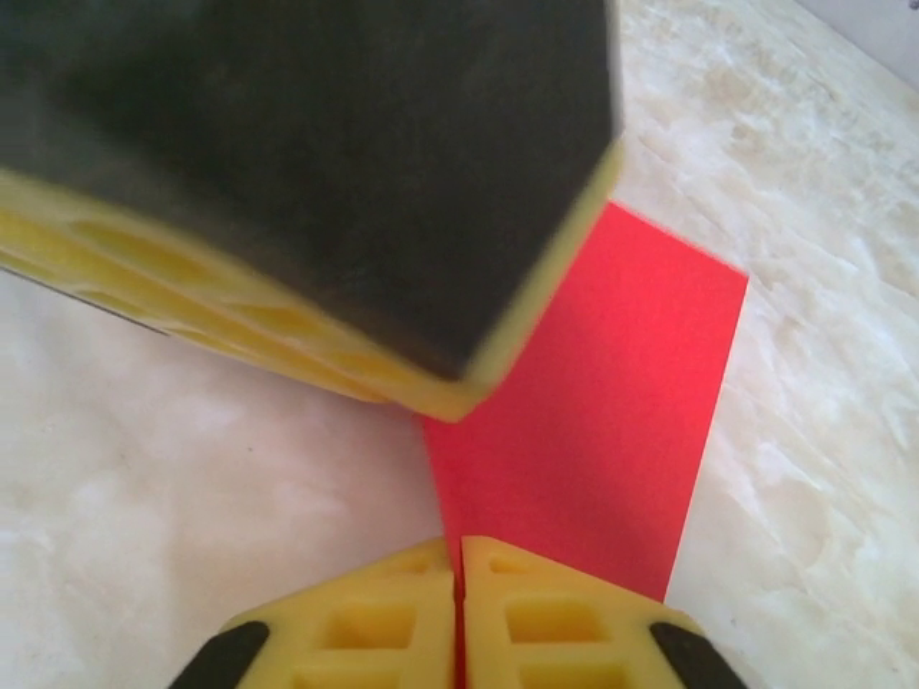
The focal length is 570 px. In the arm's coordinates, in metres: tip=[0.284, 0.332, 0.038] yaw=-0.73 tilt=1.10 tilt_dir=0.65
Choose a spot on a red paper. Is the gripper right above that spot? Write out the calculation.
Red paper: at (572, 467)
Going straight down, the gripper lands at: (414, 600)
Offset right in the image ~ 0.040 m
Offset up in the image ~ 0.033 m
Image right, in the arm's axes = (cos(yaw), sin(yaw)) = (cos(-0.73), sin(-0.73)) = (0.745, -0.667)
Image up, in the arm's axes = (-sin(yaw), cos(yaw)) = (0.667, 0.745)
Move = offset right * image right + offset up * image up = 0.040 * (0.745, -0.667) + 0.033 * (0.667, 0.745) = (0.052, -0.002) m
New position = tip + move = (0.284, 0.332) + (0.052, -0.002) = (0.336, 0.330) m
Distance to move = sqrt(0.052**2 + (-0.002)**2) = 0.052 m
Lined up (within 0.02 m)? 0.052 >= 0.02, so no
